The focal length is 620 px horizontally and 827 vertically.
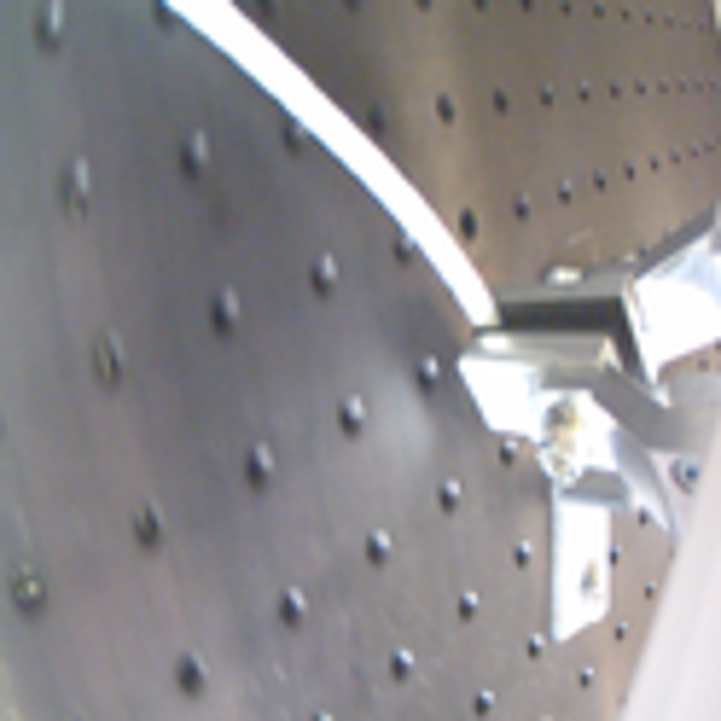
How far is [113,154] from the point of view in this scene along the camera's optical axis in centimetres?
10.6

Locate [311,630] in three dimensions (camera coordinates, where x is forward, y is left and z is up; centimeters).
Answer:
(13.0, 1.1, -4.4)

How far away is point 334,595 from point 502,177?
0.327 ft

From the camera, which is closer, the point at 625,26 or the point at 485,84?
the point at 485,84

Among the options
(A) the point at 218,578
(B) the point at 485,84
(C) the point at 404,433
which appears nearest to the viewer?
(A) the point at 218,578

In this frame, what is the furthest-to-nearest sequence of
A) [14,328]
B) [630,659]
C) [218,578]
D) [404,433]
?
[630,659], [404,433], [218,578], [14,328]

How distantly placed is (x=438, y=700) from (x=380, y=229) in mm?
92

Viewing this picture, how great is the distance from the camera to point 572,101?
0.650 feet

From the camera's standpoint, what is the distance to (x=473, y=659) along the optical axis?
16.2 centimetres

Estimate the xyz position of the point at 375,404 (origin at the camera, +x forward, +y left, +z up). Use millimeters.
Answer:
(142, -3, -8)

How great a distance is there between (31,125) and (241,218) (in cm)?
4.4

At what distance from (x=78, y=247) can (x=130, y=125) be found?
0.066 feet

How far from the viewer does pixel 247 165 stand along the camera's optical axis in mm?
123

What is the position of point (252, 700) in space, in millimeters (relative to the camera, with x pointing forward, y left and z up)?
(121, 23, -54)

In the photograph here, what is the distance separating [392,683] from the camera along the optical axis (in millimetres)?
144

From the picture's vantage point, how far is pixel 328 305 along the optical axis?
0.442ft

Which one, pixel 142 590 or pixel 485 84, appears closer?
pixel 142 590

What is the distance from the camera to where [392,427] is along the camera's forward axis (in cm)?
14.5

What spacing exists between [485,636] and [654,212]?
15.2 cm

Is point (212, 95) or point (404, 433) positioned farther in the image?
point (404, 433)

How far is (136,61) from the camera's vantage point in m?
0.108

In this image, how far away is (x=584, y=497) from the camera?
174 millimetres
